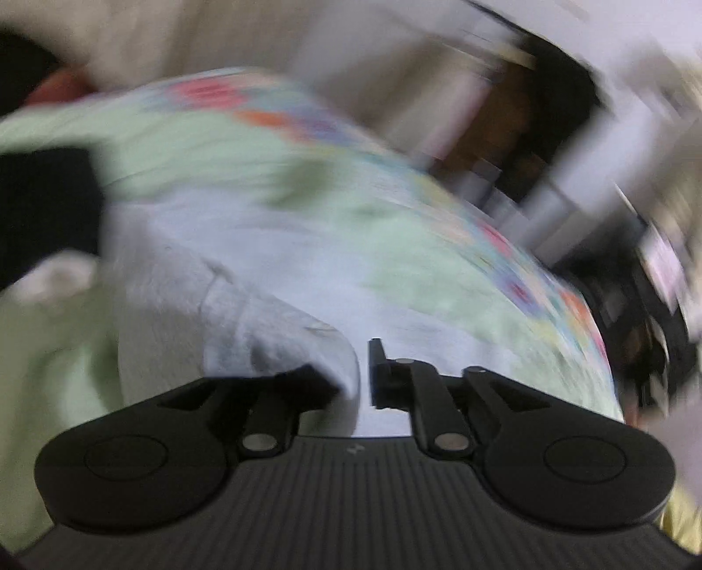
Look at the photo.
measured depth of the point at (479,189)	1.024 metres
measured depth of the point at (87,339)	0.175 metres
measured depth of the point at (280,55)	1.280 metres
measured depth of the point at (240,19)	0.907 metres
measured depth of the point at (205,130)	0.441 metres
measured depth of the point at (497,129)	0.894 metres
